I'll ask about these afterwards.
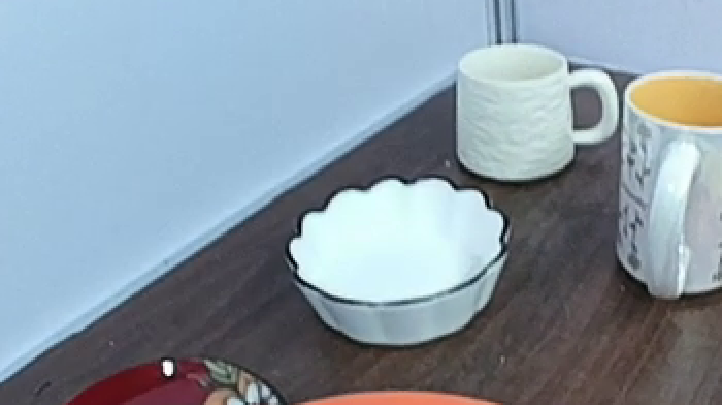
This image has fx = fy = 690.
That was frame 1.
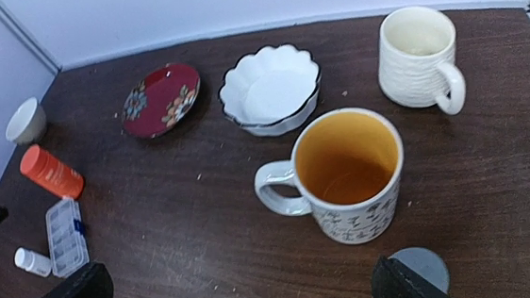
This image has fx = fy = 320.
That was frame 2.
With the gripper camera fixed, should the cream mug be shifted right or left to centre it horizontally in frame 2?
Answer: left
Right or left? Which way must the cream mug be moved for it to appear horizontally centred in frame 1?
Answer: left
